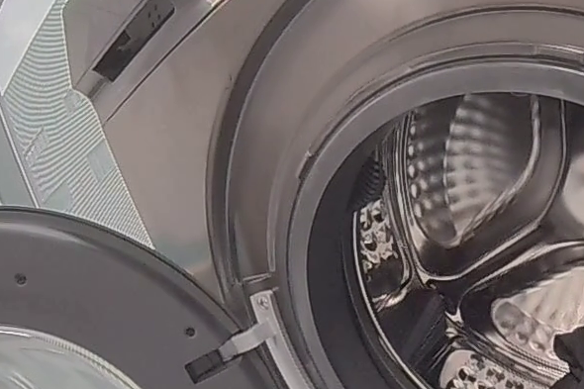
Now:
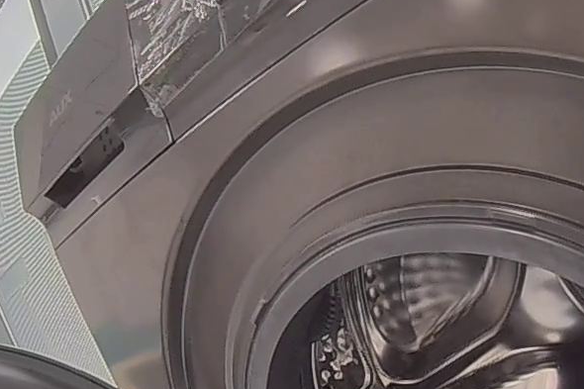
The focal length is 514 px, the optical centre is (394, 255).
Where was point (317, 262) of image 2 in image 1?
[364, 109]
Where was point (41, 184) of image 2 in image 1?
[89, 58]
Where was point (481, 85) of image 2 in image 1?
out of view
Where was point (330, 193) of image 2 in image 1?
[378, 40]
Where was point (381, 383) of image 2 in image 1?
[419, 279]
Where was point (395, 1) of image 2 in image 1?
out of view
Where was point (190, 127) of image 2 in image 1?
out of view
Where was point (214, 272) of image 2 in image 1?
[260, 131]
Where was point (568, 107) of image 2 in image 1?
out of view
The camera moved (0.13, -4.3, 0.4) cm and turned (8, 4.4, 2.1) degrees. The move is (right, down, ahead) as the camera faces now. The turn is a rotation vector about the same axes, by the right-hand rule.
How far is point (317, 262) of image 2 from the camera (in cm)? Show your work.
Match in image 1: (364, 109)
Lens distortion: small
With the camera's turn undone = (364, 109) rotated by (-8, -4.4, -2.1) degrees = (322, 185)
Disparity in y = 185 - 262 = -77 px
Pixels from centre = 185 - 255 = -70 px
Depth = (focal length · move down - pixels from centre · move ahead) / disparity = (514 · (-4.3) - (-70) · 0.4) / (-77) = (-2210.2 - (-28)) / (-77) = -2182.2 / (-77) = 28.3 cm
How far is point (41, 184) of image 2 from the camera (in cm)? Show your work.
Match in image 1: (89, 58)
Lens distortion: too large to triangulate
Estimated depth ≈ 36.0 cm
